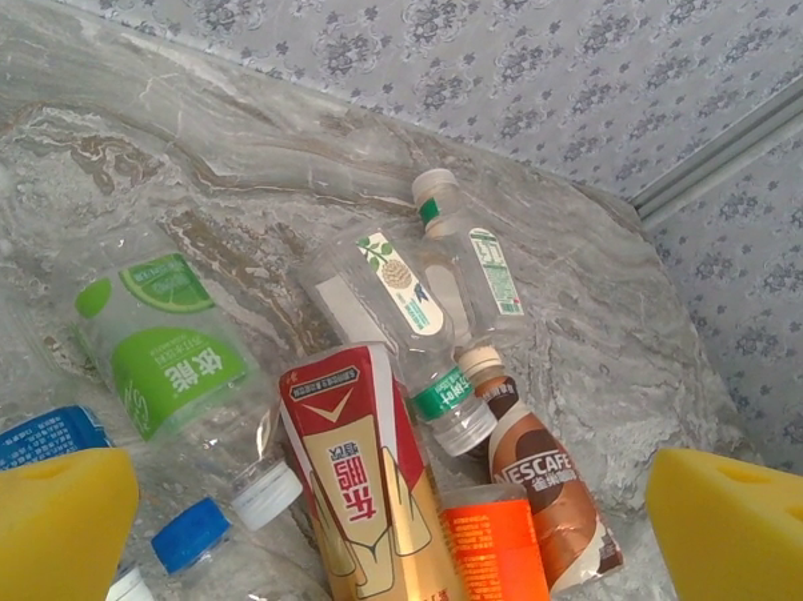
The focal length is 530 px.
Q: To bring the blue-capped bottle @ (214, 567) over to the blue label, does the robot need to move it down or up in the image?
A: up
Q: Will the fingertips stop short of the blue-capped bottle if the gripper is pushed forward 130 mm? (yes/no)
A: No.
Q: To get to the blue-capped bottle in this view, which way must the blue label slide, left or right?
A: right
Q: Would the fingertips overshoot the level of the blue label were the gripper moved 100 mm forward along its axis? (yes/no)
A: Yes.
